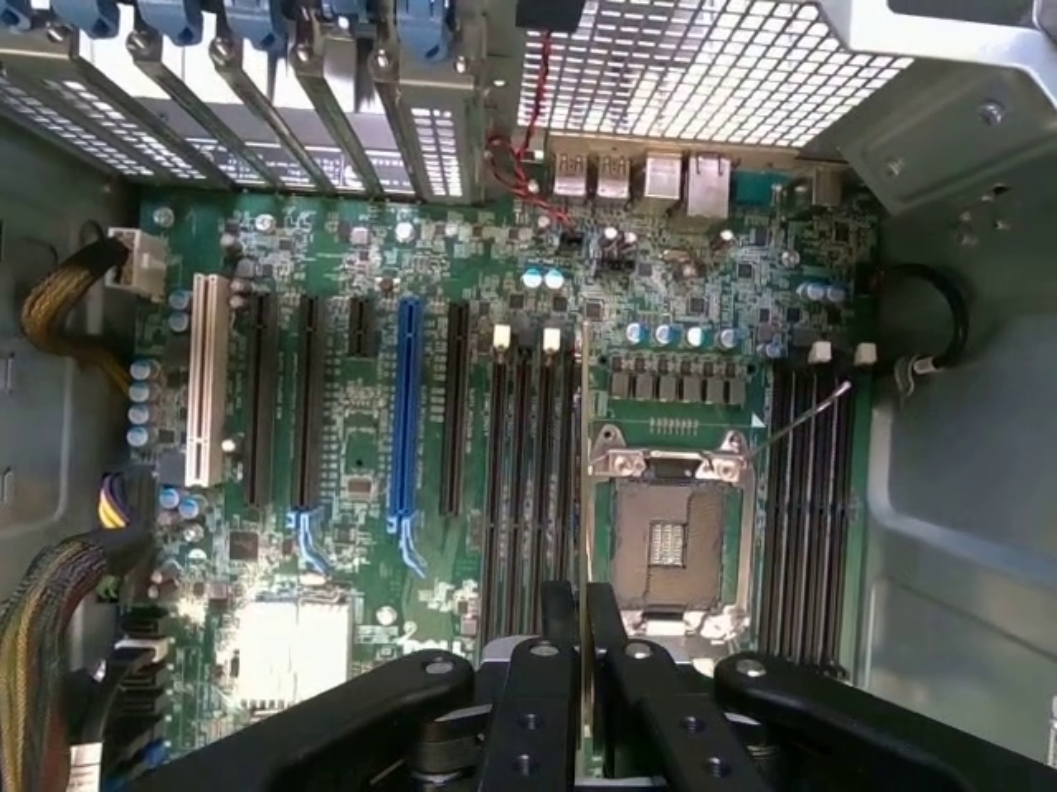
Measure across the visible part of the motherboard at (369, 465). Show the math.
Actual size ~ 26.1 cm
Endpoints: (154, 473), (766, 453)
Size in the image = sqrt((766 - 154)**2 + (473 - 453)**2) = 612 px
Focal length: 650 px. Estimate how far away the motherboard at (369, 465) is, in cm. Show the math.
Depth = focal length * actual size / size in the image = 650 * 26.1 / 612 = 27.7 cm
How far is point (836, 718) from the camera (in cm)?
8.7
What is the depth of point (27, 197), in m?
0.216
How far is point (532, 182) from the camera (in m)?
0.267
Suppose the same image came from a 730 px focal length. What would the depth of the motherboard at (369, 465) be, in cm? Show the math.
Depth = focal length * actual size / size in the image = 730 * 26.1 / 612 = 31.1 cm
